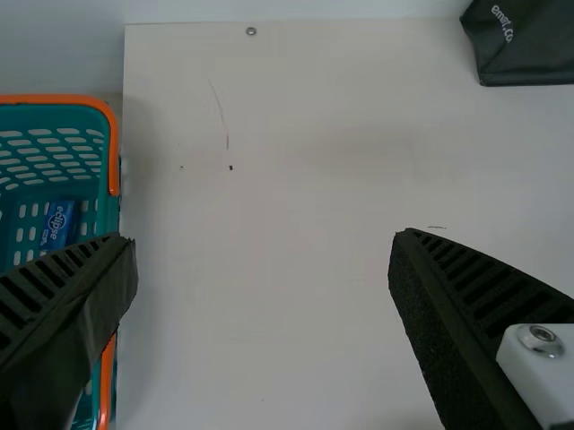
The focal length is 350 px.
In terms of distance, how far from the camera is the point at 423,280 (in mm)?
90

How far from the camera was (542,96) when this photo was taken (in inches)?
19.39

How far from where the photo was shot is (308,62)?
1.562 feet

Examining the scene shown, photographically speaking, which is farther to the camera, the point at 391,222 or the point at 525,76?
the point at 525,76

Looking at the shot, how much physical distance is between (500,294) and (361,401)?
32.7cm

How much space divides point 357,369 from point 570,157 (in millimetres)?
402

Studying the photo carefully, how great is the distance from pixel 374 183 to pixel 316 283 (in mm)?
143

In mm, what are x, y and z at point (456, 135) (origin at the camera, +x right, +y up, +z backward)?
(225, 98, -461)

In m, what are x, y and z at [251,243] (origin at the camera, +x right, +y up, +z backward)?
(-0.040, -0.038, -0.395)

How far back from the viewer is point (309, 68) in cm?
47.3

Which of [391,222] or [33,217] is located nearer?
[391,222]

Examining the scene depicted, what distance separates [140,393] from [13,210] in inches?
14.40

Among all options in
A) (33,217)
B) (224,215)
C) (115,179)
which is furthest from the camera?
(33,217)

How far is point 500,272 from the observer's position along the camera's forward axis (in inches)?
3.36

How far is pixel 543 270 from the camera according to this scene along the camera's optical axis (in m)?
0.412

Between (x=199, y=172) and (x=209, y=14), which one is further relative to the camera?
(x=209, y=14)

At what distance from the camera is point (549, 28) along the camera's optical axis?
1.402 feet

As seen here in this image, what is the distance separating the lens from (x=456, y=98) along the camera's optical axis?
48.0cm

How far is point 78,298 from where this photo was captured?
3.21 inches

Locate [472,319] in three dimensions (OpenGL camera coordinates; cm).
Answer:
(4.0, -2.4, -7.5)

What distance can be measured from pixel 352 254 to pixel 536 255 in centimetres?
22.6

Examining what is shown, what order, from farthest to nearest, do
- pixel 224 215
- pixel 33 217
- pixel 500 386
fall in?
1. pixel 33 217
2. pixel 224 215
3. pixel 500 386

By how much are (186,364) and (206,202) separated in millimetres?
173
